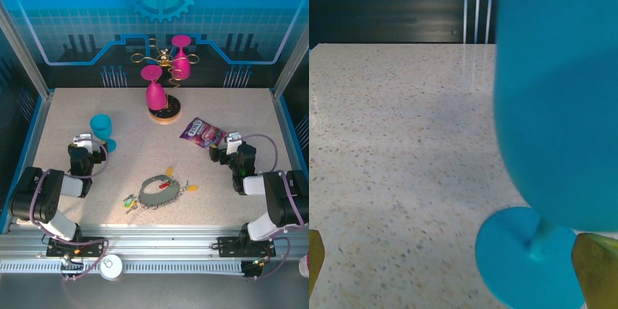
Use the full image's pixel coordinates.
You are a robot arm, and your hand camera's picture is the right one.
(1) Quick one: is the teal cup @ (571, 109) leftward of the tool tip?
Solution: Nope.
